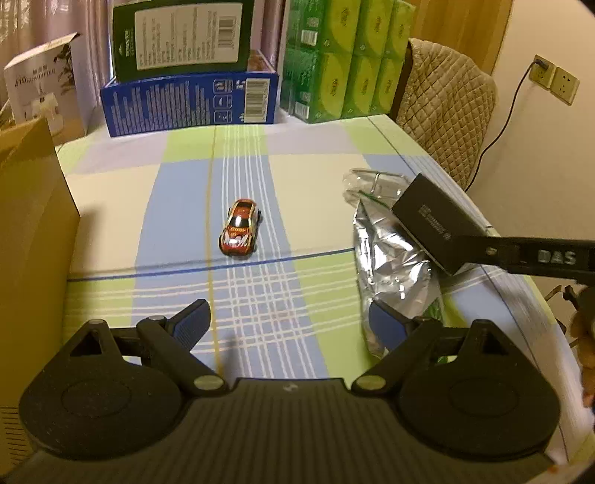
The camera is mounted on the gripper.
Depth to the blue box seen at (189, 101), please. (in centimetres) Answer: 36.6 cm
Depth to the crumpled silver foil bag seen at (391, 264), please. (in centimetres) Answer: 22.4 cm
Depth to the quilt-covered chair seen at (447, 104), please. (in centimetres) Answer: 61.2 cm
